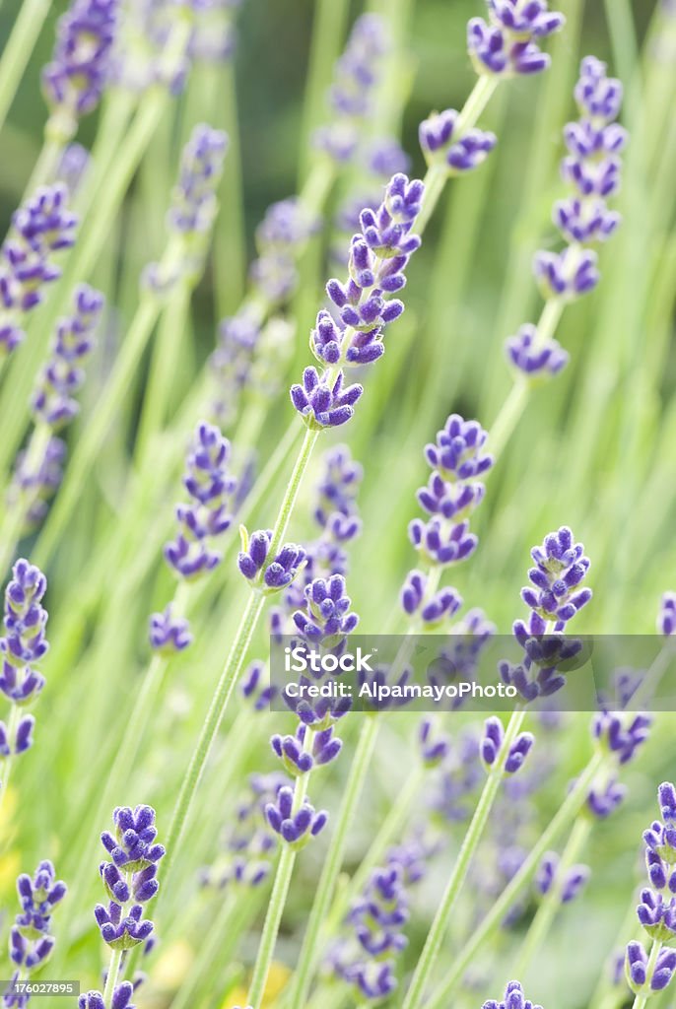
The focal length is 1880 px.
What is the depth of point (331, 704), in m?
0.29
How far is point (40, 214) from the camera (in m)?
0.37
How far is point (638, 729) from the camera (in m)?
0.33
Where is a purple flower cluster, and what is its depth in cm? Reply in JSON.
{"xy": [362, 305], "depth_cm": 28.1}
